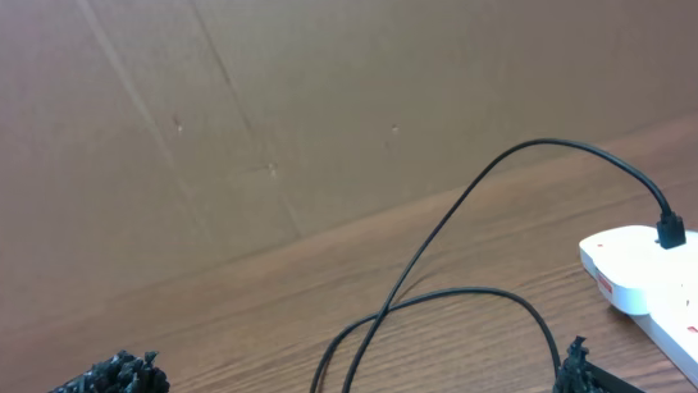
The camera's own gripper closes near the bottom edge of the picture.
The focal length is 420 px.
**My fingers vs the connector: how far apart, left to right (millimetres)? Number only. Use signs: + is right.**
+202

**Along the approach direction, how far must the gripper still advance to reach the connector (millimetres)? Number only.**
170

